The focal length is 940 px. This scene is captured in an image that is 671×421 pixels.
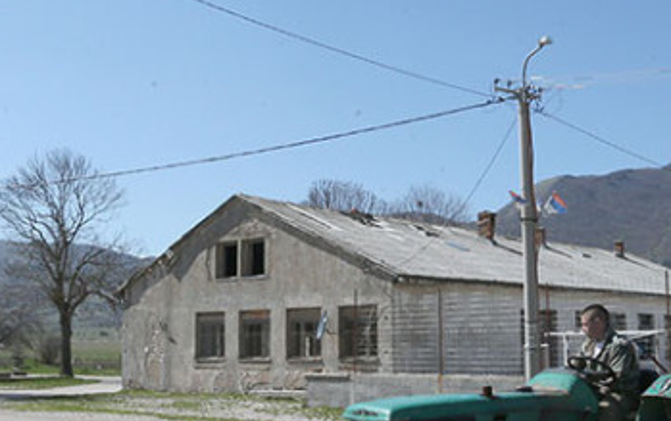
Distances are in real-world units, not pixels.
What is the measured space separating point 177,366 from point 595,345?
27.0 meters

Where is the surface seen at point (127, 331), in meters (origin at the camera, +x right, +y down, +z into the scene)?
(-7.44, 4.41, 34.57)

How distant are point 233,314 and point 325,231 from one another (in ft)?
15.1

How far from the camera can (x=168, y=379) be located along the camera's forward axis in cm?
3281

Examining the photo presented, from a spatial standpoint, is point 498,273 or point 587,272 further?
point 587,272

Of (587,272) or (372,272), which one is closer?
(372,272)

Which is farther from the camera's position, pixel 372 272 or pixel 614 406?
pixel 372 272

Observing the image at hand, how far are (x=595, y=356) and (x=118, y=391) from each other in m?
29.3

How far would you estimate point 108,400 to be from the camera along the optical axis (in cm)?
2822

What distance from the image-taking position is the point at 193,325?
32.4 m

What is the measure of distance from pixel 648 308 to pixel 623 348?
31.2m

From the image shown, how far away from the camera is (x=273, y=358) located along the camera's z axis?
29565 millimetres

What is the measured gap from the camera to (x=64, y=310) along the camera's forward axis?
4799 cm

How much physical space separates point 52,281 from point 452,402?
1820 inches

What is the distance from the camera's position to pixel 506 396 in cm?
572

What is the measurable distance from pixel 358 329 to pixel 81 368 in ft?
116

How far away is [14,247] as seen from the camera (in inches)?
1941

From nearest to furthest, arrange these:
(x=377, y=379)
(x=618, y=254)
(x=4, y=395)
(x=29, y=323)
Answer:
(x=377, y=379)
(x=4, y=395)
(x=618, y=254)
(x=29, y=323)

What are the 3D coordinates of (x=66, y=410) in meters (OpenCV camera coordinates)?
(-6.76, 5.08, 24.25)

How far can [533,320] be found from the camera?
660 inches

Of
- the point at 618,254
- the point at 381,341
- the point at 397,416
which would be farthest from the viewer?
the point at 618,254

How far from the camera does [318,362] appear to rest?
28310mm

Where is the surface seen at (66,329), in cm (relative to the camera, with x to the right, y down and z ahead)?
(-1347, 606, 4849)
